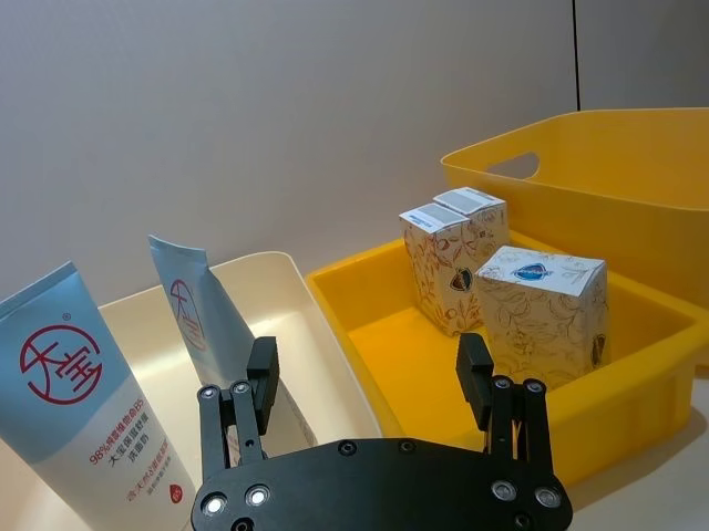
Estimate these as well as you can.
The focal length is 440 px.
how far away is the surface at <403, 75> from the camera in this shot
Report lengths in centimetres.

47.3

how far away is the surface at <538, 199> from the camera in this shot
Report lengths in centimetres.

32.7

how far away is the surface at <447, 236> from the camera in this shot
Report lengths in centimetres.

33.2

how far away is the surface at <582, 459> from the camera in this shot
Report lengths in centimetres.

22.4

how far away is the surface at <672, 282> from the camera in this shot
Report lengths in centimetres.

25.2

